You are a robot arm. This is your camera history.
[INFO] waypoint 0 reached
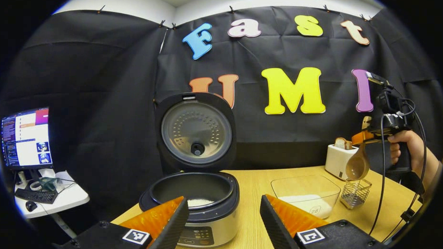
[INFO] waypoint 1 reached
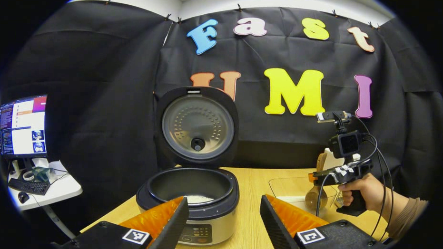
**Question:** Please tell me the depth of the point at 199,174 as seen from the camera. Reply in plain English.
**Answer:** Estimated at 373 millimetres.

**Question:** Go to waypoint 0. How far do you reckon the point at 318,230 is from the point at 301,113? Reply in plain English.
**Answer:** approx 762 millimetres

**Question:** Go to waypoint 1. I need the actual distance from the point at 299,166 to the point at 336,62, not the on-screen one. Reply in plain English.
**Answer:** That's roughly 734 millimetres.

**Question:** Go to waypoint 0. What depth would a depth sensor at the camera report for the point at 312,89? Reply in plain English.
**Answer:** Estimated at 672 millimetres.

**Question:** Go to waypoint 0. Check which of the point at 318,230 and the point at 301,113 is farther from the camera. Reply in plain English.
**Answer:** The point at 301,113, by depth.

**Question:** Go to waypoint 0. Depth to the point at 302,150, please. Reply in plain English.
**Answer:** I'd estimate 722 millimetres.

